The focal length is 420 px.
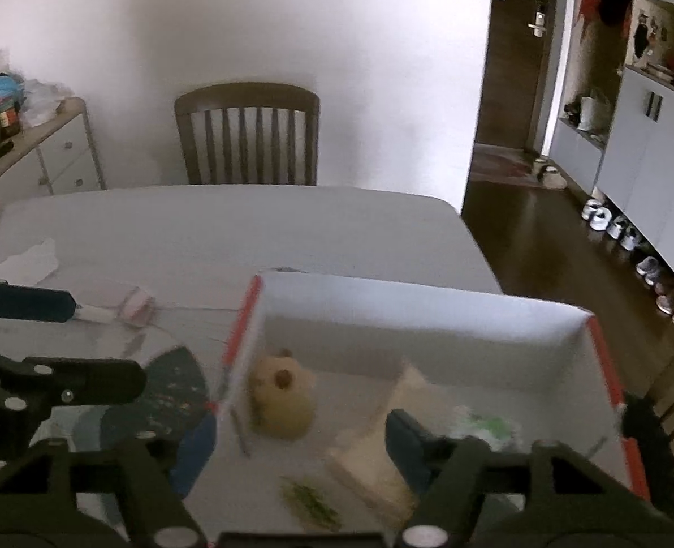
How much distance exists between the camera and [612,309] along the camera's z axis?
163.1 centimetres

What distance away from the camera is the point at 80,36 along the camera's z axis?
3.255 feet

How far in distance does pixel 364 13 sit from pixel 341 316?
3.513ft

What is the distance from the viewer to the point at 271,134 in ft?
4.09

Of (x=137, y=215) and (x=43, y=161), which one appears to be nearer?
(x=137, y=215)

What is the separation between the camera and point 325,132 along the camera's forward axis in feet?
4.22

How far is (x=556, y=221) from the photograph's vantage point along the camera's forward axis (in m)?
2.18

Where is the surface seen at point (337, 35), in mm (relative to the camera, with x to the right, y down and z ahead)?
(13, -699, 1094)

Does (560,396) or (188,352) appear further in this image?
(188,352)

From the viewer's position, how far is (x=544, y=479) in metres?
0.07

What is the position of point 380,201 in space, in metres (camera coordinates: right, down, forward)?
(0.066, -0.110, 0.633)

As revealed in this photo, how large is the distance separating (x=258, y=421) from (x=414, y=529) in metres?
0.27

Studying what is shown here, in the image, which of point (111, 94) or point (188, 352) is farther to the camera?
point (111, 94)

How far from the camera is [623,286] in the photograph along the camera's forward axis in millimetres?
1769

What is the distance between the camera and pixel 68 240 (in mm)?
545

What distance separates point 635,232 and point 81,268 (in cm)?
249.7

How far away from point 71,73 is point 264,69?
2.125 ft
